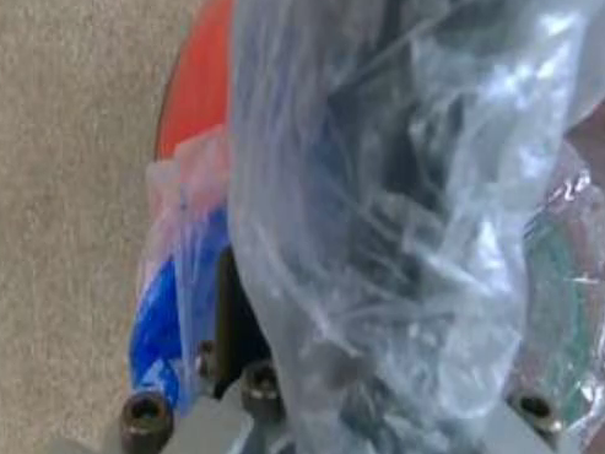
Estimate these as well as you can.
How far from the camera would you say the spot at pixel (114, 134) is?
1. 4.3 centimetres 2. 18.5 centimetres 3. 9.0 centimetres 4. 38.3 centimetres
4
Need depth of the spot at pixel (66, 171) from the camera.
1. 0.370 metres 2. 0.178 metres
1
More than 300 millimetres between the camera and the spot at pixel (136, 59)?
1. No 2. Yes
2
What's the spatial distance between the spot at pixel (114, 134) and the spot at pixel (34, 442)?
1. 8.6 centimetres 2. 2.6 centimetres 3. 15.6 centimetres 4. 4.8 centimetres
3
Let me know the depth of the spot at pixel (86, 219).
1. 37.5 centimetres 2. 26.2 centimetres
1
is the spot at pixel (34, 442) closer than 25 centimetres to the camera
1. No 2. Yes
1
